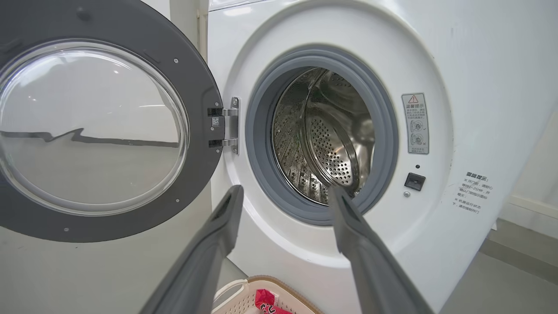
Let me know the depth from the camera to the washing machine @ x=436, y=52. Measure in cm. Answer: approximately 24.1 cm
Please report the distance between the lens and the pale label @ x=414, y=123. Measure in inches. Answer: approximately 11.2 in
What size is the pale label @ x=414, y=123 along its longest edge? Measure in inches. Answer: approximately 3.3 in
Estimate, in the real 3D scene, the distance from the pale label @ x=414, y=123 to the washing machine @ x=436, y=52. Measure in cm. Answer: approximately 8.9 cm
